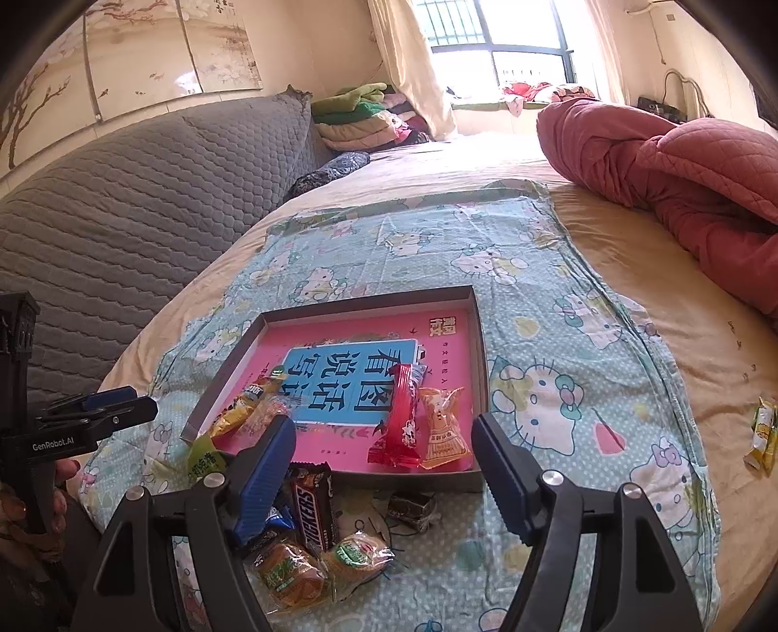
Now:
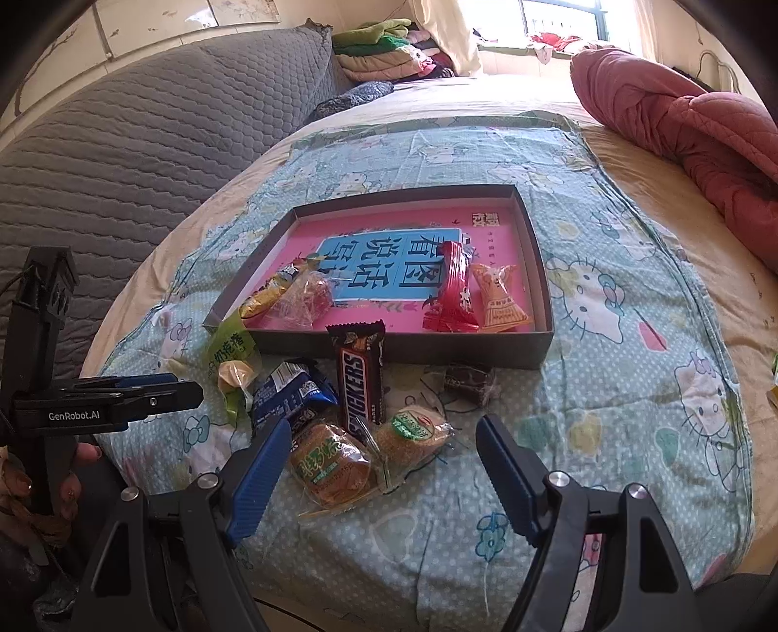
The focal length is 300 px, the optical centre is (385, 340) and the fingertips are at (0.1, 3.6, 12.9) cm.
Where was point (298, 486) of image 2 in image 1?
[266, 590]
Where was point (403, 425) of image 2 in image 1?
[346, 554]
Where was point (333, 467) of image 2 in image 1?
[291, 581]
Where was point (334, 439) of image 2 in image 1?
[291, 558]
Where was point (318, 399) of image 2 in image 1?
[278, 524]
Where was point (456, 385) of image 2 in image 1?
[397, 516]
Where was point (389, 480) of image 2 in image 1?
[339, 592]
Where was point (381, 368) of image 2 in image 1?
[331, 498]
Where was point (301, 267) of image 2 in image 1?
[265, 386]
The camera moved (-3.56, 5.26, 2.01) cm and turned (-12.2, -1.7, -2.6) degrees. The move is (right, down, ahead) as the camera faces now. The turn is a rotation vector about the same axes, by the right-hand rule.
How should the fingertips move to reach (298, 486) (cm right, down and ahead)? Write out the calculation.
Same point in image 1: (266, 590)
Lens distortion: too large to triangulate
Estimated depth ≈ 17.3 cm
Right of the camera ≈ -5.7 cm
Down from the camera ≈ 9.5 cm
From the fingertips = (right, down, depth) - fingertips = (-5.7, 9.5, 17.3) - (0.1, 3.6, 12.9) = (-5.8, 5.9, 4.4) cm
Would closing now pinch that exact spot? no
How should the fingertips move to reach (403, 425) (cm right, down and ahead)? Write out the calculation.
Same point in image 1: (346, 554)
Lens distortion: too large to triangulate
Estimated depth ≈ 16.3 cm
Right of the camera ≈ 1.0 cm
Down from the camera ≈ 4.8 cm
From the fingertips = (right, down, depth) - fingertips = (1.0, 4.8, 16.3) - (0.1, 3.6, 12.9) = (0.9, 1.2, 3.4) cm
Would closing now pinch that exact spot? no
